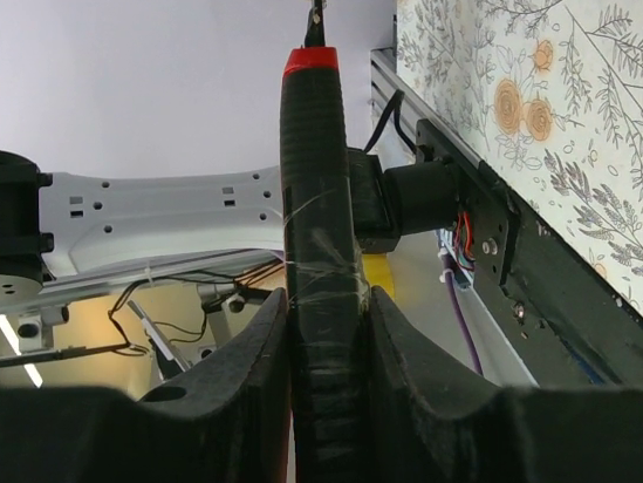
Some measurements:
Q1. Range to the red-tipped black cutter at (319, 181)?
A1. About 11.8 cm.

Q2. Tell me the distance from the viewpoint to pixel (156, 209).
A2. It's about 36.6 cm away.

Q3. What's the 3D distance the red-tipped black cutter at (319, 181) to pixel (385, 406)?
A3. Around 5.3 cm, point to point.

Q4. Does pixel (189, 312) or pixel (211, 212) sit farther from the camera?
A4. I think pixel (189, 312).

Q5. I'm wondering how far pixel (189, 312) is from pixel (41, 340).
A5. It comes to 22.8 cm.

